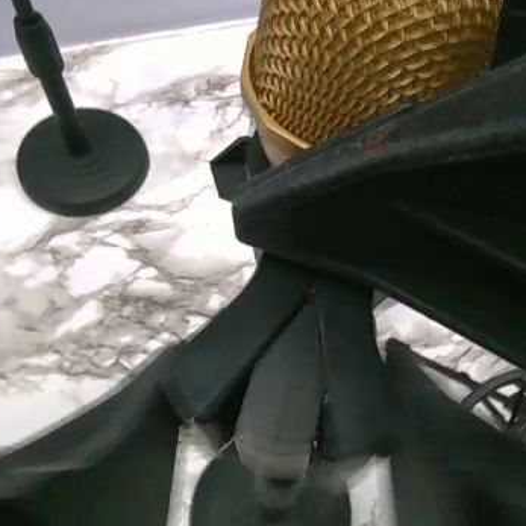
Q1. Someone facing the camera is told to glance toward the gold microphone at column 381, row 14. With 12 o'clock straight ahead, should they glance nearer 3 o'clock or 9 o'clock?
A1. 9 o'clock

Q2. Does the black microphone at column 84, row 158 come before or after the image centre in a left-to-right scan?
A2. before

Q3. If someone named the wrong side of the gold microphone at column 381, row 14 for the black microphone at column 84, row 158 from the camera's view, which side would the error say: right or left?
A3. right

